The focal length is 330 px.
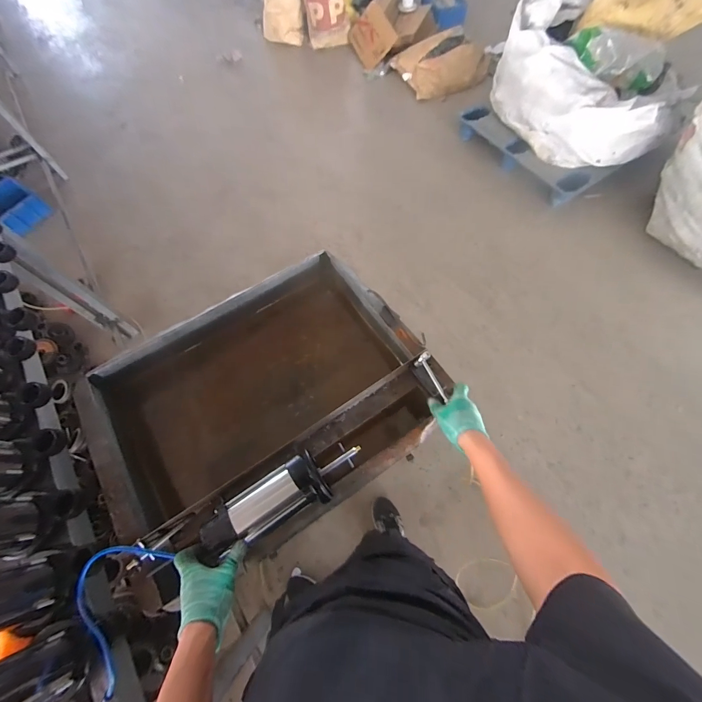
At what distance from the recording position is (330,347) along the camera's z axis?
43.84 inches

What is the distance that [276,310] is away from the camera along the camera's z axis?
1.03 metres

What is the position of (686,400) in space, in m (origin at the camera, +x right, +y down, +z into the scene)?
(1.417, 0.211, 1.372)

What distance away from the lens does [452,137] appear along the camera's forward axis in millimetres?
2174

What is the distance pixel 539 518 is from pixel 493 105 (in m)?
2.59

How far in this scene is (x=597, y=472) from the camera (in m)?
1.34

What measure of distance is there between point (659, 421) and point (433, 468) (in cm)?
95.8

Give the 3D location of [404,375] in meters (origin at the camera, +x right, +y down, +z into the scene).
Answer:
(0.125, 0.059, 0.765)

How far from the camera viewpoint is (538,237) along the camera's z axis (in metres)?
1.98

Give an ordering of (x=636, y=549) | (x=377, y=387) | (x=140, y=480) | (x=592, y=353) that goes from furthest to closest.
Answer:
(x=592, y=353), (x=636, y=549), (x=140, y=480), (x=377, y=387)

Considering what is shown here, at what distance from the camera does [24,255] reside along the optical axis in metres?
1.14

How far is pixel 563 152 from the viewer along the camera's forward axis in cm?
186.4

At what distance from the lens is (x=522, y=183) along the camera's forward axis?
197.8 centimetres

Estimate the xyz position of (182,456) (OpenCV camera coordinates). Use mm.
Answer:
(-483, 303, 931)

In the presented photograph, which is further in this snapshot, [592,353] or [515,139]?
[515,139]

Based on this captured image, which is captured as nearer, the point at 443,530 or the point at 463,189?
the point at 443,530

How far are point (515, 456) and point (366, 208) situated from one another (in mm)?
1643

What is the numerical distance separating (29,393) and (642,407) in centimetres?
208.9

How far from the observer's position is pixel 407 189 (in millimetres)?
2135

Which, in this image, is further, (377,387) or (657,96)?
(657,96)

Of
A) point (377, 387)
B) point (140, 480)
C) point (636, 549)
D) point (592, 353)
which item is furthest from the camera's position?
point (592, 353)

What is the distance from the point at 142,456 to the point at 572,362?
1736mm

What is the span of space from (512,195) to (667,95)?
0.90 metres
